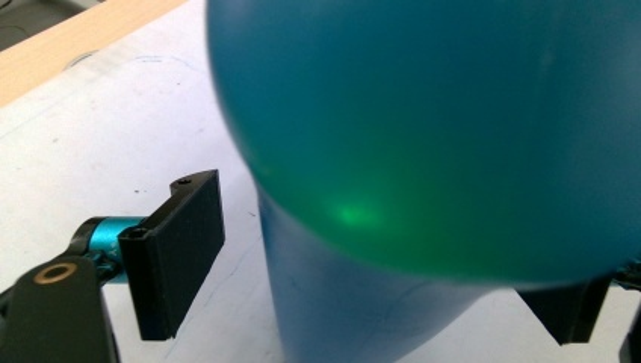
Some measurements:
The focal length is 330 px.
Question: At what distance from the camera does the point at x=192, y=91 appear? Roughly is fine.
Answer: About 0.24 m from the camera.

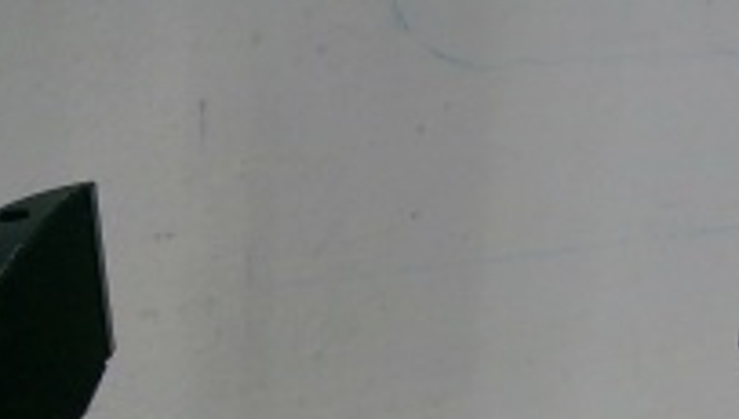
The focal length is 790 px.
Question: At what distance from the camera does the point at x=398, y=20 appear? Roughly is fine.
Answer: About 0.26 m from the camera.

